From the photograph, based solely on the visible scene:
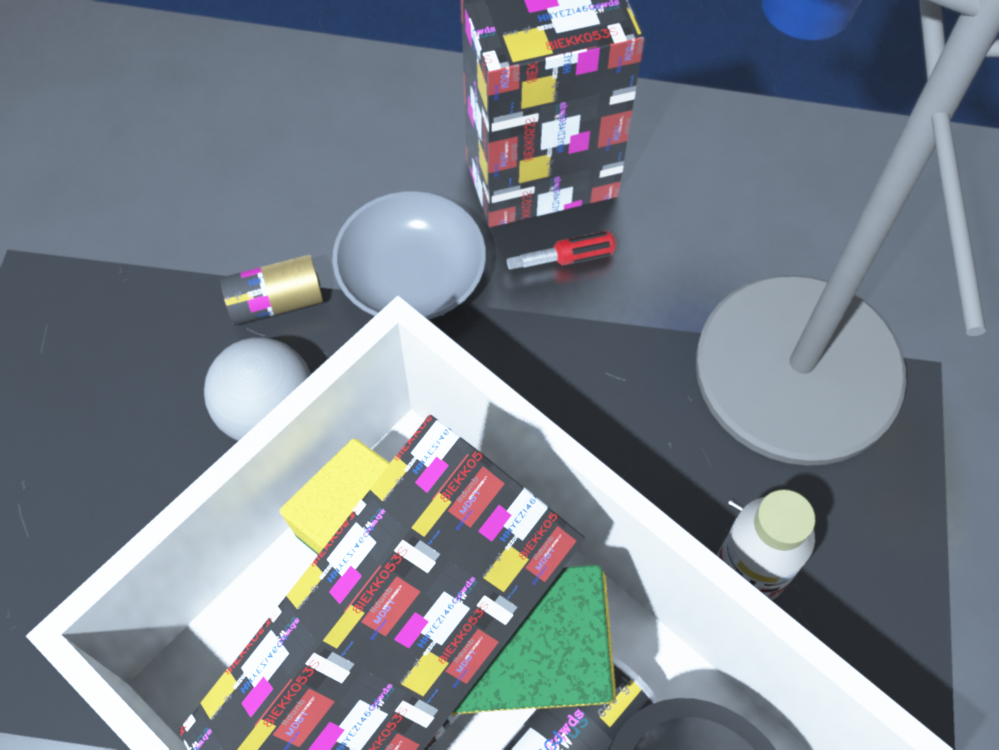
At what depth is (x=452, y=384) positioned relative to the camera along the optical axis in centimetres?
66.1

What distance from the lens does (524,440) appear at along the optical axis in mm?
641

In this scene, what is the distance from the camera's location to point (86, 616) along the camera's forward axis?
584 mm

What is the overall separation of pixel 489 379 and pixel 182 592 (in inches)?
8.31

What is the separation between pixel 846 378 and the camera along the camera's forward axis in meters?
0.756

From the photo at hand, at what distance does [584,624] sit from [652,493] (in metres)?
0.182

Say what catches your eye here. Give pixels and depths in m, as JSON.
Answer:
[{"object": "battery", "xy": [271, 290], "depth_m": 0.764}, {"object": "bottle", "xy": [770, 541], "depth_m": 0.627}]

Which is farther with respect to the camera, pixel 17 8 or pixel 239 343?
pixel 17 8

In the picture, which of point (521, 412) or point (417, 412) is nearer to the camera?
point (521, 412)

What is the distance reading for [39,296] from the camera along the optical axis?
0.797 meters

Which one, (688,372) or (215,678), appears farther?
(688,372)

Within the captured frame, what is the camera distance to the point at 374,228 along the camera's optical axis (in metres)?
0.809

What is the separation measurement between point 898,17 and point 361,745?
1.697 meters

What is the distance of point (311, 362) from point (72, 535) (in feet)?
0.602

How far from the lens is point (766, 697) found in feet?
2.149

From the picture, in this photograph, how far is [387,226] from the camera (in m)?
0.812

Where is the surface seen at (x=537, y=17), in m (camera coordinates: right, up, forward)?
(0.023, 0.214, 0.698)

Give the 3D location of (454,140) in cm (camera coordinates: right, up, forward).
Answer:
(-3.3, 17.2, 85.9)
